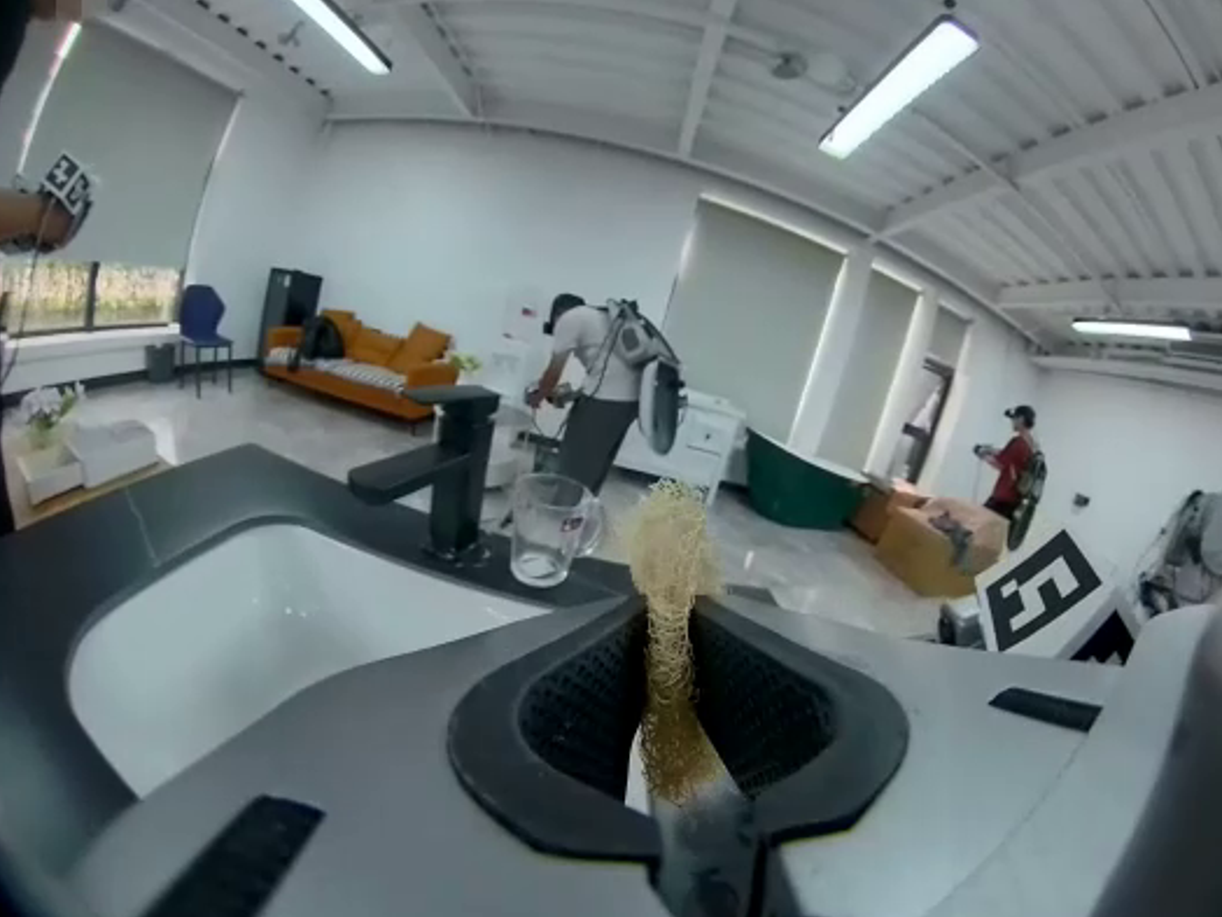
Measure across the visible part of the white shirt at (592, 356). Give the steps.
Real span ≈ 44.3 cm
Opposite edges: (569, 314), (616, 400)
Span in the image = √((616 − 569)² + (400 − 314)²) = 98 px
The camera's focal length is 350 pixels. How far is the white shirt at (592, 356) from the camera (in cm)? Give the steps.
Distance = focal length × real span / span in the image = 350 × 44.3 / 98 = 158.2 cm
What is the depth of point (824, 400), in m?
3.310
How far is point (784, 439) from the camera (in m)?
3.452
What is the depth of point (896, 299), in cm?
324.6
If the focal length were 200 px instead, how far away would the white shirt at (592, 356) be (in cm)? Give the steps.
Distance = focal length × real span / span in the image = 200 × 44.3 / 98 = 90.4 cm
